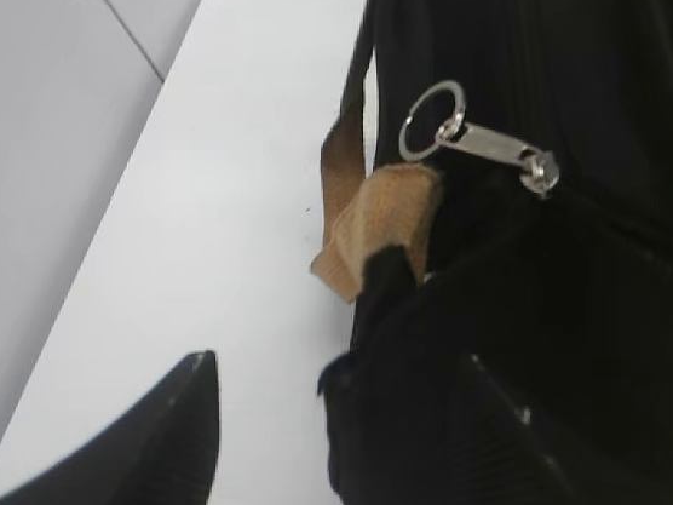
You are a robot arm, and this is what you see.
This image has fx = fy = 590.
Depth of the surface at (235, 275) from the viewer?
Approx. 31.4 cm
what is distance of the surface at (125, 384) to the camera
Approx. 29.6 cm
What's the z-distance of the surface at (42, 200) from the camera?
Approx. 36.9 cm
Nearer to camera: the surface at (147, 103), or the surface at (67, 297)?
The surface at (67, 297)
